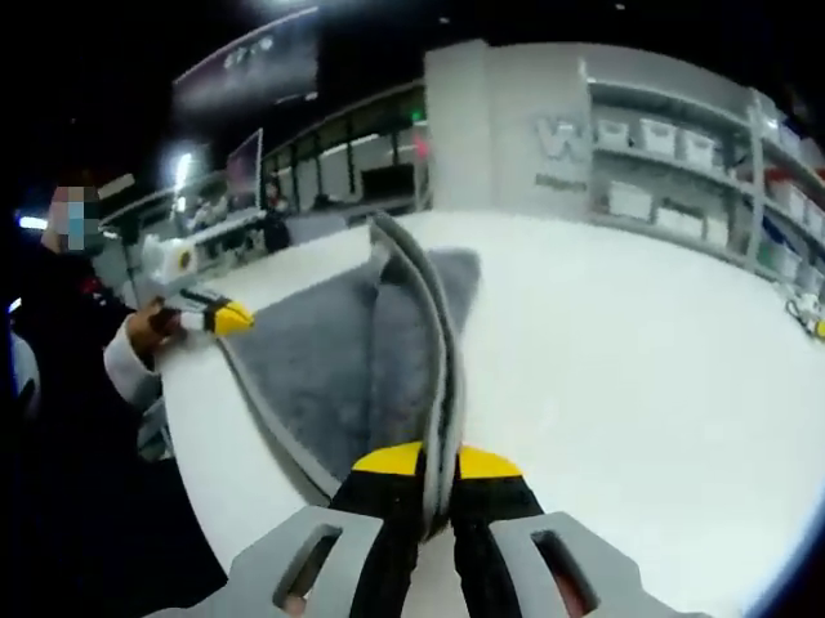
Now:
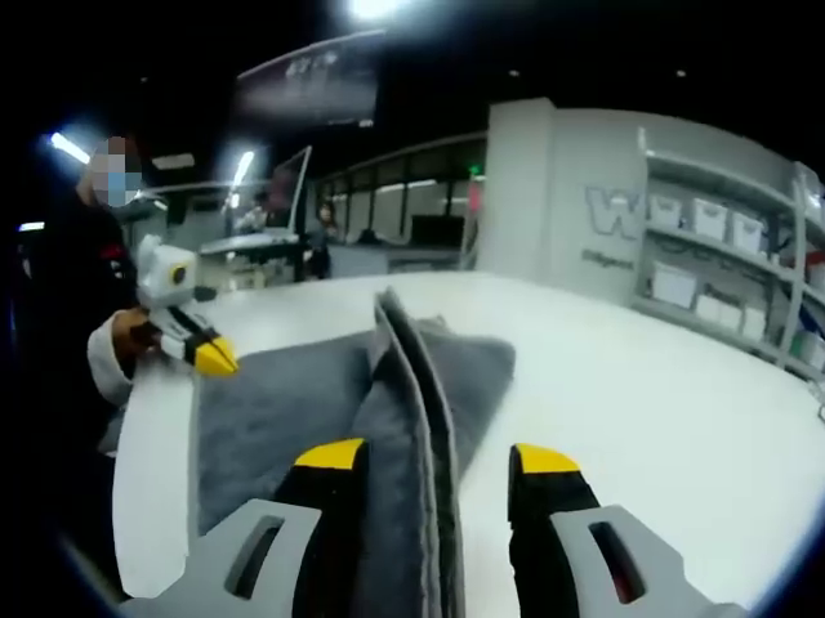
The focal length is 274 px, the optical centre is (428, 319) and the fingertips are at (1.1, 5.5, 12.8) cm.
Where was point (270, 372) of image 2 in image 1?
[283, 316]
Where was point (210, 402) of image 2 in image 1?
[243, 348]
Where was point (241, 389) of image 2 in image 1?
[264, 334]
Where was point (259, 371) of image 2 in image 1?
[273, 318]
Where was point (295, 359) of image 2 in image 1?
[300, 301]
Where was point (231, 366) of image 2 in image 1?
[248, 321]
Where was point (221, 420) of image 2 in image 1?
[258, 357]
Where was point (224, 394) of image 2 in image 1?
[252, 340]
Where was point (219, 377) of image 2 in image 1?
[240, 333]
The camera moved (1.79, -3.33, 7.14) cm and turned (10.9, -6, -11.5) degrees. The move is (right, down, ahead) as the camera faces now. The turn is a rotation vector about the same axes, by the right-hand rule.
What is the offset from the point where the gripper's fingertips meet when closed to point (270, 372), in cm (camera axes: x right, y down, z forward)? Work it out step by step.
In image 1: (283, 316)
Lens distortion: too large to triangulate
Estimated depth ~ 24.6 cm
Right of the camera ~ -16.4 cm
Down from the camera ~ 5.6 cm
Offset = (right, down, depth) - fingertips = (-16.4, 5.6, 24.6) - (1.1, 5.5, 12.8) = (-17.5, 0.1, 11.8) cm
Between the fingers? no
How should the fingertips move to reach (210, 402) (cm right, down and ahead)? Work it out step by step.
In image 1: (243, 348)
Lens distortion: too large to triangulate
Estimated depth ~ 18.3 cm
Right of the camera ~ -19.9 cm
Down from the camera ~ 7.6 cm
Offset = (right, down, depth) - fingertips = (-19.9, 7.6, 18.3) - (1.1, 5.5, 12.8) = (-21.0, 2.1, 5.5) cm
Between the fingers? no
